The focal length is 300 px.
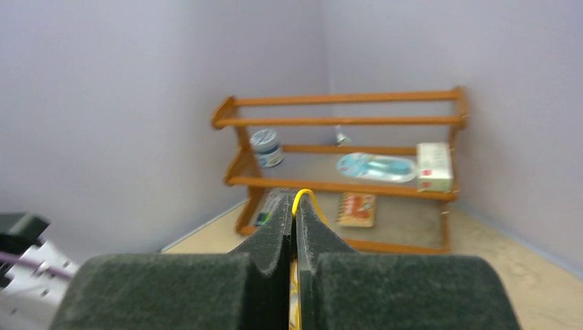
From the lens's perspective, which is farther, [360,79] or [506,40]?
[360,79]

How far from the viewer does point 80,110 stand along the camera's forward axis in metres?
0.583

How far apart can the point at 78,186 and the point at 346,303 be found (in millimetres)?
783

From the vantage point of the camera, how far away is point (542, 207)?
0.541 metres

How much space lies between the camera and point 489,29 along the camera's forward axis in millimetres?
465

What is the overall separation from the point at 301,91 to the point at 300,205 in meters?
0.777

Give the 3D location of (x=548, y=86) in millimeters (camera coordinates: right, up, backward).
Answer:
(372, 124, -437)

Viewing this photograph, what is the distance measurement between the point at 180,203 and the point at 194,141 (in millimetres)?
183

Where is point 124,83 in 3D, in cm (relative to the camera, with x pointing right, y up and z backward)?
(-35.2, 17.7, -60.5)

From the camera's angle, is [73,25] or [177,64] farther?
[177,64]

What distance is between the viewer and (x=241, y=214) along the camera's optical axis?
0.773 m

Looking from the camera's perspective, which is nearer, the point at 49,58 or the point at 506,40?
the point at 506,40

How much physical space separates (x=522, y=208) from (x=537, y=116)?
0.201m

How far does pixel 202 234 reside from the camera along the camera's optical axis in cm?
80.9

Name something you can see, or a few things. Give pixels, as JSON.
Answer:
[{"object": "thin yellow wire", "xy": [296, 205]}]

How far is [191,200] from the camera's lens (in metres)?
0.824

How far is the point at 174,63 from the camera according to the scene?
0.641 metres

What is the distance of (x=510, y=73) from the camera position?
471 mm
